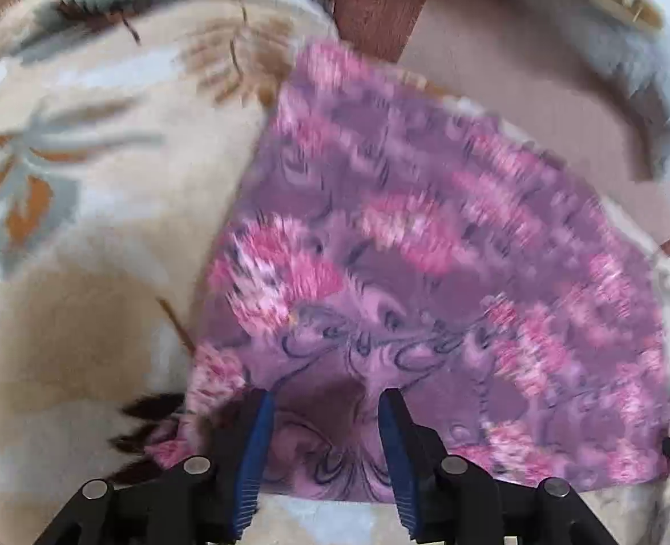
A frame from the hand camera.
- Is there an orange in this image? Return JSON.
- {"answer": false}
- Please report the distance between the lens and pixel column 344, row 424. Give it in inches. Return JSON.
- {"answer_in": 5.2}
- Quick one: pixel column 66, row 148 or pixel column 137, row 374, which is farther out from the camera? Return JSON.
- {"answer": "pixel column 66, row 148"}
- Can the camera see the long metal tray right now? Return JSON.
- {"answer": false}
